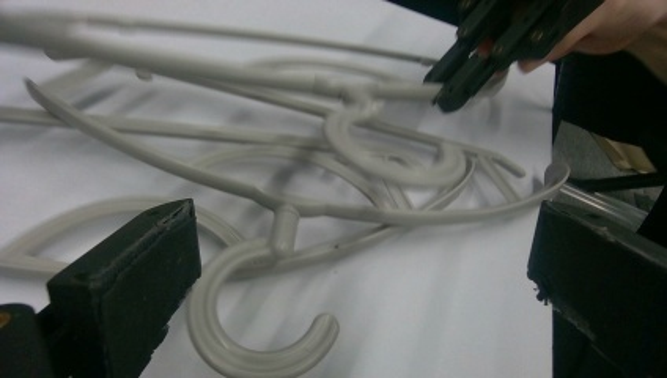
### Can you tell me which is farther away, pixel [585, 196] or pixel [499, 65]?
Pixel [585, 196] is the more distant one.

### If I drew a straight line from pixel [198, 131] to pixel [585, 196], how long would it be (centimetres)?
Around 148.7 centimetres, point to point.

### between pixel [444, 125] and pixel [637, 153] which is further from camera
Pixel [637, 153] is further away.

### Which is nearer to us in this shot, pixel [198, 131] or pixel [444, 270]?
Pixel [444, 270] is nearer.

### Determine the distance from pixel [205, 21] to pixel [444, 270]. (Unit: centimetres)
My estimate is 33.0 centimetres.

### Estimate depth: pixel [205, 21]. (Unit: centimetres)
Pixel [205, 21] sits about 34.9 centimetres away.

